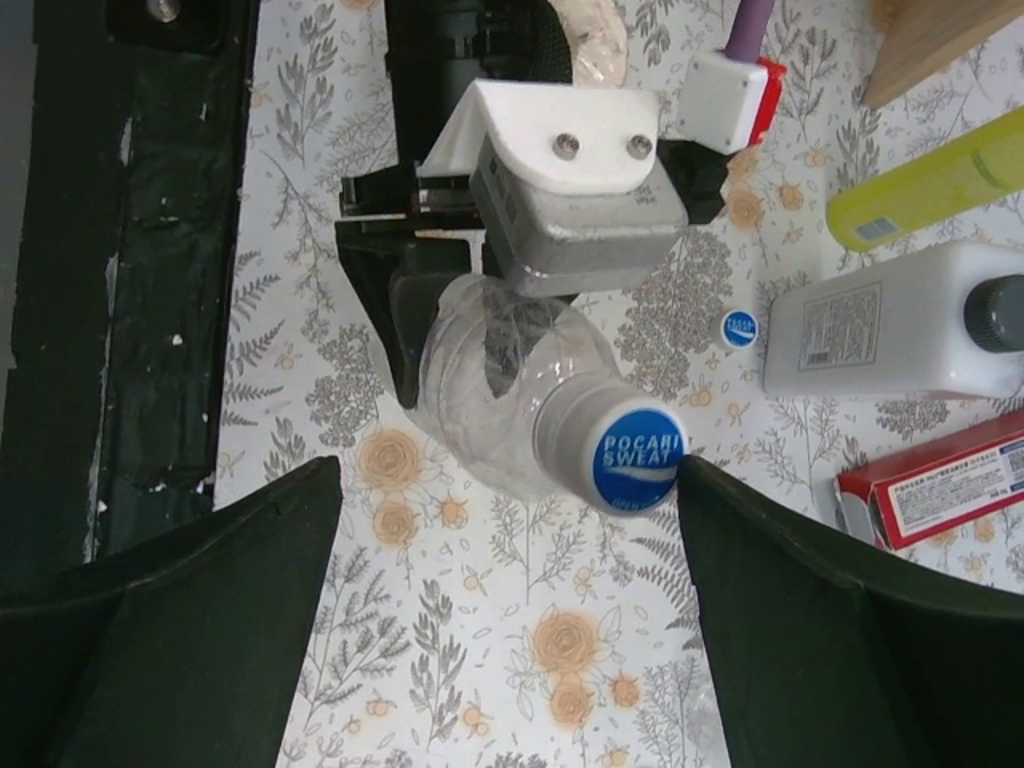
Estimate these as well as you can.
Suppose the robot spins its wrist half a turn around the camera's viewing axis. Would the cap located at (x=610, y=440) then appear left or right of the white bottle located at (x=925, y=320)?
right
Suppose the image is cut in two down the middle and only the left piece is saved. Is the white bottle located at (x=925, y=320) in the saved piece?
no
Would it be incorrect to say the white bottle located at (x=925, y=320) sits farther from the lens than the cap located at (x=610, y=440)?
no
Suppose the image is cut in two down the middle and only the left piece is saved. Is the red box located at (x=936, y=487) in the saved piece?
no
